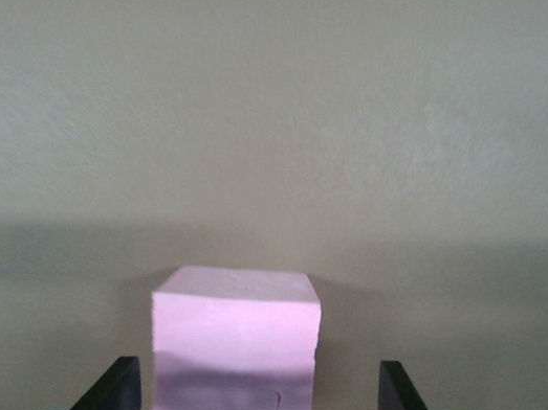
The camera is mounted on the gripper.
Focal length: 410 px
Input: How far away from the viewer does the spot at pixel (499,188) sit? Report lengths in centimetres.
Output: about 20.3 cm
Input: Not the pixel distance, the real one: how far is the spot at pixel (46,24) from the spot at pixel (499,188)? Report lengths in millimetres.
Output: about 236 mm
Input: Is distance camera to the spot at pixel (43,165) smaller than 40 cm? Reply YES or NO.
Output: YES
